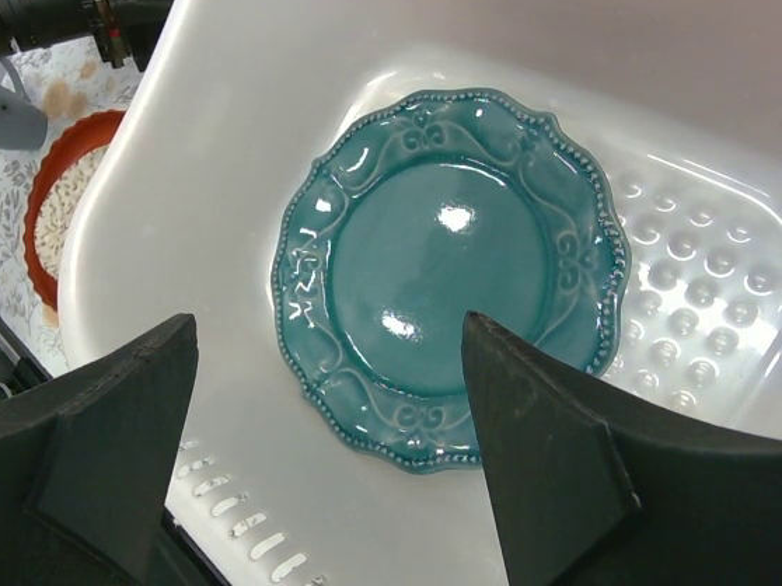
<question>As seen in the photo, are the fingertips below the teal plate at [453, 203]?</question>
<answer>Yes.</answer>
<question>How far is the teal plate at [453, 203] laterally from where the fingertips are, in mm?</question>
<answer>67mm to the right.</answer>
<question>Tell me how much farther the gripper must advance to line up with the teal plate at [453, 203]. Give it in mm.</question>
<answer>138mm.</answer>
